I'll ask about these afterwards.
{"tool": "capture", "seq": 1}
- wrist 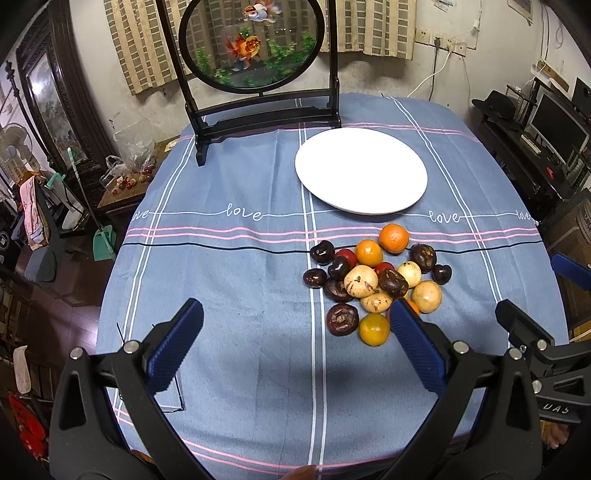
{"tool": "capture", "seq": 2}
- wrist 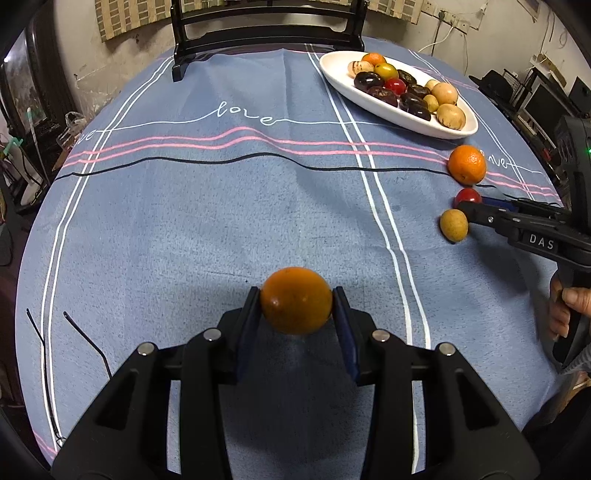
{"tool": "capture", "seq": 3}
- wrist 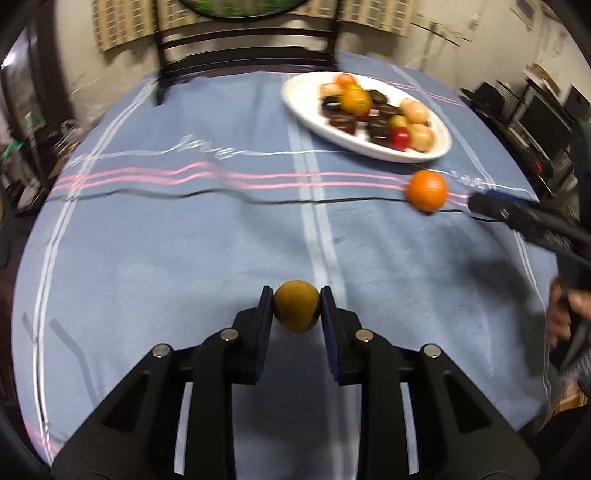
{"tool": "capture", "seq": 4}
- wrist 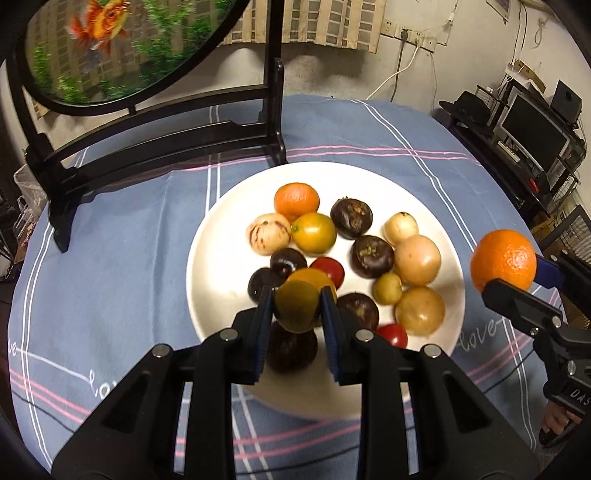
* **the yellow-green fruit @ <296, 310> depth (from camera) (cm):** 10.9
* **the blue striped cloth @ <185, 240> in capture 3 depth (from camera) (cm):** 17.6
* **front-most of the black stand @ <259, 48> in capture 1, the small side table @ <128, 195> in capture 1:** black stand
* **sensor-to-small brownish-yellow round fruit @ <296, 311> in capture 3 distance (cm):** 10.9
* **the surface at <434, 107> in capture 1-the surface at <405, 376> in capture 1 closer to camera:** surface at <405, 376> in capture 1
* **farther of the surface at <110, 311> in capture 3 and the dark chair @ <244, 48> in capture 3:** dark chair @ <244, 48> in capture 3
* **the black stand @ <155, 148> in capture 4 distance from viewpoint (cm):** 23.5
